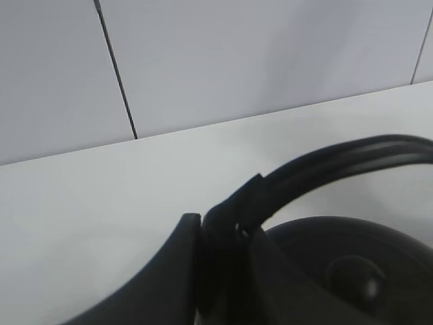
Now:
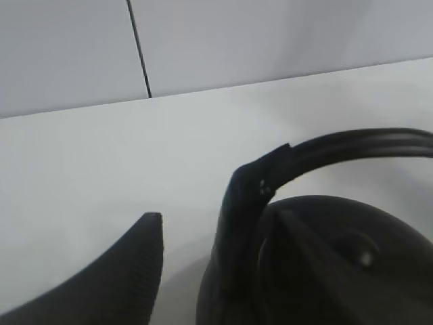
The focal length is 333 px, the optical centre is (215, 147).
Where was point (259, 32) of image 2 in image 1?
[238, 71]
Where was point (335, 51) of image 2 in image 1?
[314, 84]
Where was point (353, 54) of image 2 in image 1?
[331, 86]
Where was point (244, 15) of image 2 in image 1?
[223, 57]
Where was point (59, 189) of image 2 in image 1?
[46, 242]
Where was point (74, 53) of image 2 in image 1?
[58, 101]
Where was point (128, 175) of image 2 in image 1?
[114, 223]
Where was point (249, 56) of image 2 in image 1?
[231, 94]
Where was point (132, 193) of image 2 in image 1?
[118, 243]
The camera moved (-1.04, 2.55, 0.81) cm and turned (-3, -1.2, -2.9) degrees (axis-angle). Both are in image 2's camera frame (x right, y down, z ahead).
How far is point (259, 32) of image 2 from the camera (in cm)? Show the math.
Match in image 1: (238, 71)
Lens distortion: small
Corrected for the turn = (238, 71) rotated by (3, 1.2, 2.9) degrees = (250, 54)
Parallax in y = 54 − 32 = 22 px
Pixels from centre = 54 − 147 = -93 px
Depth = (focal length × move down − pixels from centre × move ahead) / parallax = (333 × 2.55 − (-93) × 0.81) / 22 = (849.15 − (-75.33)) / 22 = 924.48 / 22 = 42.0 cm
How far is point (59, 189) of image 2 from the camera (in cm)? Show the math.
Match in image 1: (46, 242)
Lens distortion: small
Corrected for the turn = (46, 242) rotated by (3, 1.2, 2.9) degrees = (53, 214)
Parallax in y = 214 − 189 = 25 px
Pixels from centre = 214 − 147 = 67 px
Depth = (focal length × move down − pixels from centre × move ahead) / parallax = (333 × 2.55 − 67 × 0.81) / 25 = (849.15 − 54.27) / 25 = 794.88 / 25 = 31.8 cm
